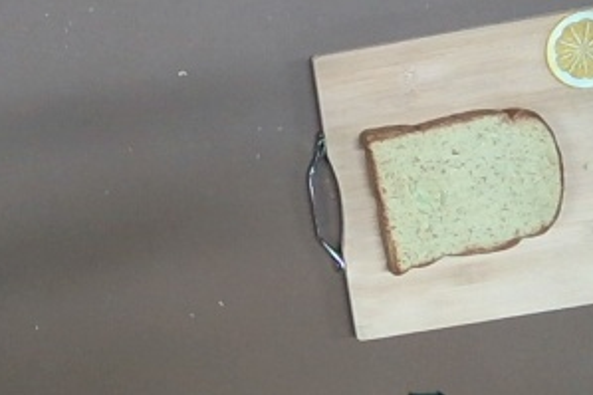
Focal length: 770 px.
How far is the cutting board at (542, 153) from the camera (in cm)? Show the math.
True size ~ 23.7 cm
Endpoints: (523, 20), (565, 307)
Apparent size = sqrt((565 - 523)**2 + (307 - 20)**2) = 290 px
Depth = focal length * true size / apparent size = 770 * 23.7 / 290 = 62.9 cm
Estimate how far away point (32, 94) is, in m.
0.599
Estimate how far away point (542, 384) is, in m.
0.644
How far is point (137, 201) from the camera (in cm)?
61.6
